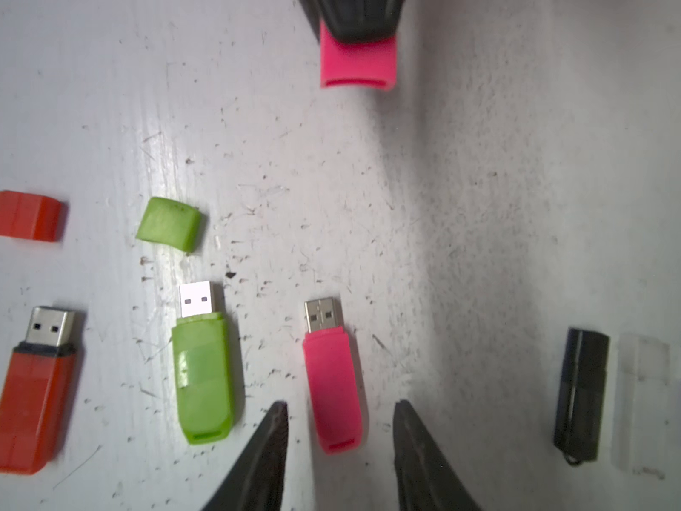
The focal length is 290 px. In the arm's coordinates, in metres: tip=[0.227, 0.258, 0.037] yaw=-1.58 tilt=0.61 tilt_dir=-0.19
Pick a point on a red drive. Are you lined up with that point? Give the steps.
Red drive: at (34, 398)
Where the gripper would land if it went straight down: (336, 398)
Gap right in the picture ≈ -0.108 m
Gap up in the picture ≈ 0.003 m
Picture right, in the arm's axes = (cos(yaw), sin(yaw)) = (cos(-1.58), sin(-1.58)) = (-0.009, -1.000)
Picture up, in the arm's axes = (-sin(yaw), cos(yaw)) = (1.000, -0.009)
Move = gap right · picture right + gap up · picture up = -0.108 · (-0.009, -1.000) + 0.003 · (1.000, -0.009) = (0.004, 0.108) m
New position = tip + move = (0.227, 0.258) + (0.004, 0.108) = (0.231, 0.366) m
Distance to move = √(0.004² + 0.108²) = 0.108 m
Lined up (within 0.02 m)? 0.108 ≥ 0.02, so no
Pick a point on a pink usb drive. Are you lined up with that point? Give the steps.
Pink usb drive: at (333, 385)
Where the gripper would land if it went straight down: (336, 398)
Gap right in the picture ≈ -0.001 m
Gap up in the picture ≈ 0.005 m
Picture right, in the arm's axes = (cos(yaw), sin(yaw)) = (cos(-1.58), sin(-1.58)) = (-0.009, -1.000)
Picture up, in the arm's axes = (-sin(yaw), cos(yaw)) = (1.000, -0.009)
Move = gap right · picture right + gap up · picture up = -0.001 · (-0.009, -1.000) + 0.005 · (1.000, -0.009) = (0.005, 0.001) m
New position = tip + move = (0.227, 0.258) + (0.005, 0.001) = (0.232, 0.259) m
Distance to move = √(0.005² + 0.001²) = 0.005 m
Lined up (within 0.02 m)? 0.005 < 0.02, so yes
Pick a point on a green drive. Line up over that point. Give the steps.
Green drive: at (202, 380)
Where the gripper would land if it went straight down: (336, 398)
Gap right in the picture ≈ -0.051 m
Gap up in the picture ≈ 0.008 m
Picture right, in the arm's axes = (cos(yaw), sin(yaw)) = (cos(-1.58), sin(-1.58)) = (-0.009, -1.000)
Picture up, in the arm's axes = (-sin(yaw), cos(yaw)) = (1.000, -0.009)
Move = gap right · picture right + gap up · picture up = -0.051 · (-0.009, -1.000) + 0.008 · (1.000, -0.009) = (0.008, 0.051) m
New position = tip + move = (0.227, 0.258) + (0.008, 0.051) = (0.235, 0.309) m
Distance to move = √(0.008² + 0.051²) = 0.052 m
Lined up before moving (within 0.02 m)? 0.052 ≥ 0.02, so no
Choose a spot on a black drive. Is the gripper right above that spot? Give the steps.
Black drive: at (579, 390)
Where the gripper would land if it went straight down: (336, 398)
Gap right in the picture ≈ 0.106 m
Gap up in the picture ≈ 0.000 m
Picture right, in the arm's axes = (cos(yaw), sin(yaw)) = (cos(-1.58), sin(-1.58)) = (-0.009, -1.000)
Picture up, in the arm's axes = (-sin(yaw), cos(yaw)) = (1.000, -0.009)
Move = gap right · picture right + gap up · picture up = 0.106 · (-0.009, -1.000) + 0.000 · (1.000, -0.009) = (-0.001, -0.106) m
New position = tip + move = (0.227, 0.258) + (-0.001, -0.106) = (0.226, 0.152) m
Distance to move = √((-0.001)² + (-0.106)²) = 0.106 m
Lined up (within 0.02 m)? 0.106 ≥ 0.02, so no
